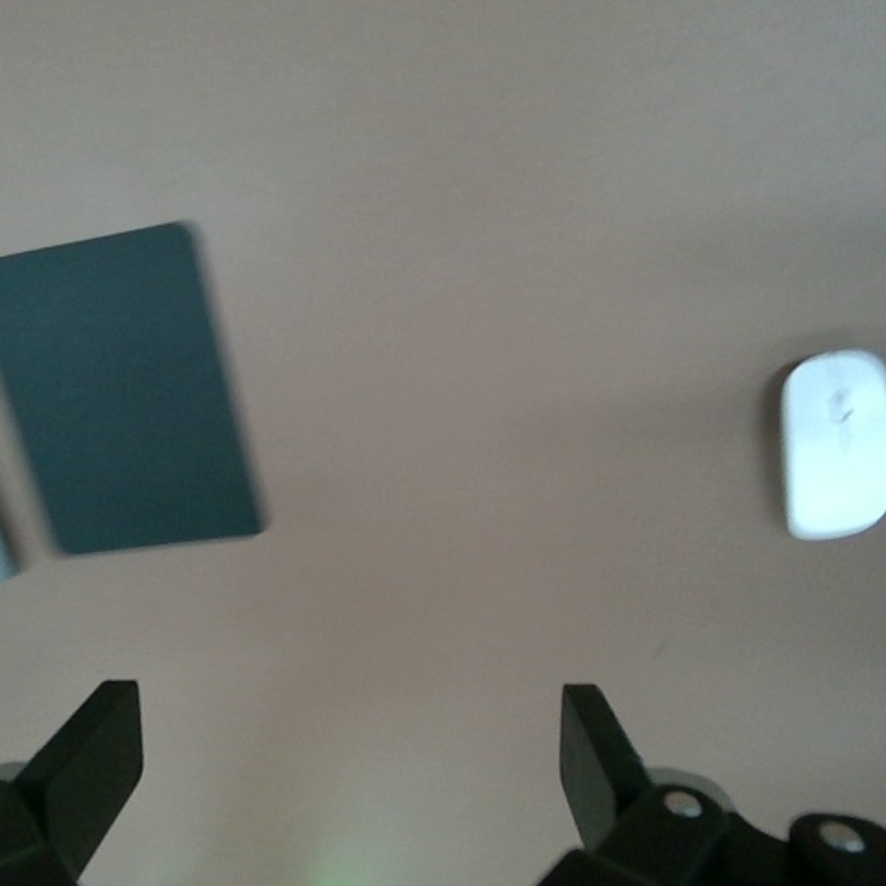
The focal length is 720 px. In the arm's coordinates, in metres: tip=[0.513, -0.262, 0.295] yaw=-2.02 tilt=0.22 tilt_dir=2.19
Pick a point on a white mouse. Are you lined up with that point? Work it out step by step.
White mouse: at (842, 447)
Spot straight below the gripper: (428, 417)
Offset right in the image ≈ 0.239 m
Offset up in the image ≈ -0.010 m
Image right, in the arm's axes = (cos(yaw), sin(yaw)) = (cos(-2.02), sin(-2.02)) = (-0.434, -0.901)
Image up, in the arm's axes = (-sin(yaw), cos(yaw)) = (0.901, -0.434)
Move = offset right * image right + offset up * image up = 0.239 * (-0.434, -0.901) + (-0.010) * (0.901, -0.434) = (-0.113, -0.211) m
Target = tip + move = (0.513, -0.262) + (-0.113, -0.211) = (0.400, -0.473) m
Length of the move = sqrt((-0.113)^2 + (-0.211)^2) = 0.239 m
Lined up (within 0.02 m)? 0.239 >= 0.02, so no
